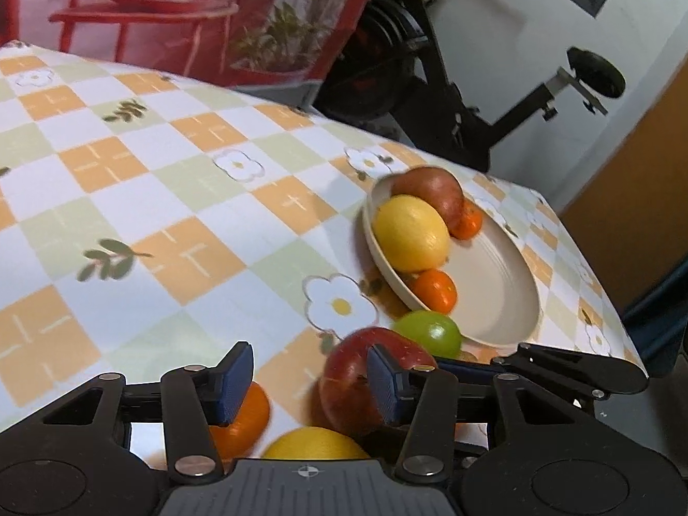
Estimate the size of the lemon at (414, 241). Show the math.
True span ≈ 5.8 cm
Edge pixels: (394, 197), (428, 269)
Span in the image = √((428 - 394)² + (269 - 197)²) = 80 px
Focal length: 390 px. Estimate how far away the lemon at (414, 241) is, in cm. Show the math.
Depth = focal length × true span / span in the image = 390 × 5.8 / 80 = 28.3 cm
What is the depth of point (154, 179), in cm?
26.9
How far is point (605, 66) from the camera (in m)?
0.712
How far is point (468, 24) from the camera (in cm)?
119.5
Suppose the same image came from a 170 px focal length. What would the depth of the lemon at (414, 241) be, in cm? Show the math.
Depth = focal length × true span / span in the image = 170 × 5.8 / 80 = 12.3 cm
